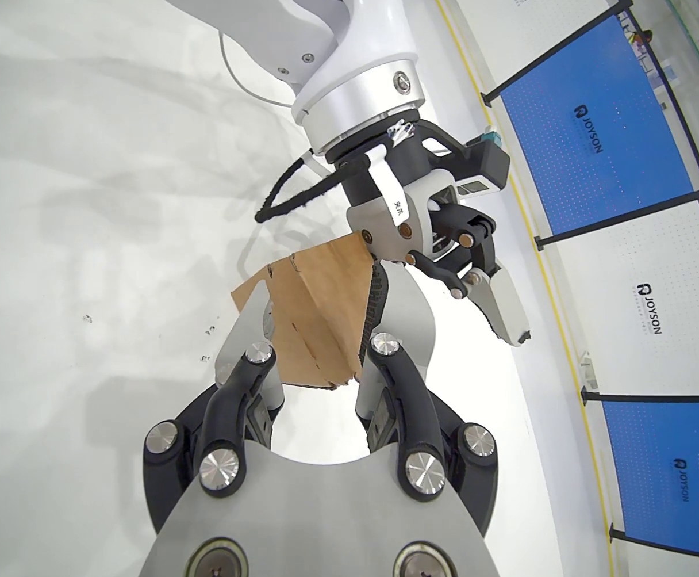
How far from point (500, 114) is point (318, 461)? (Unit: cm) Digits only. 309.8
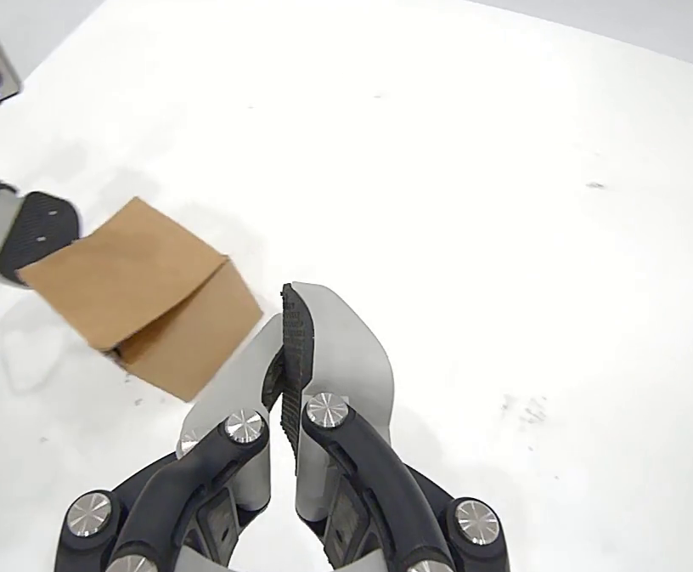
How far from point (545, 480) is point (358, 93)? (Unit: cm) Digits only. 31.5
